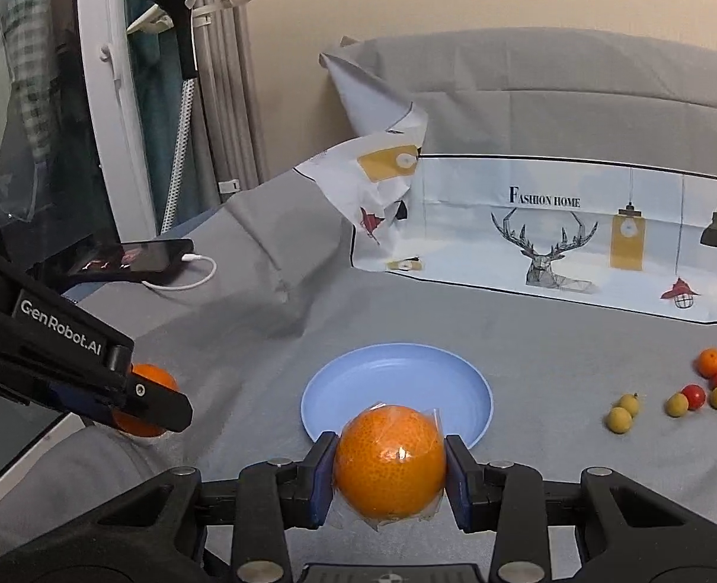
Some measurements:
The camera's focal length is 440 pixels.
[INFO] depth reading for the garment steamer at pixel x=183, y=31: 75.7 cm.
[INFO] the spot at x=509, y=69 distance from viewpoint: 68.4 cm.
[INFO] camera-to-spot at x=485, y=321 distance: 60.0 cm.
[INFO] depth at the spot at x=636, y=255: 66.1 cm.
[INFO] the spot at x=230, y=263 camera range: 51.5 cm.
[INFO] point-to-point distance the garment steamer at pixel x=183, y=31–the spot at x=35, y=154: 82.3 cm.
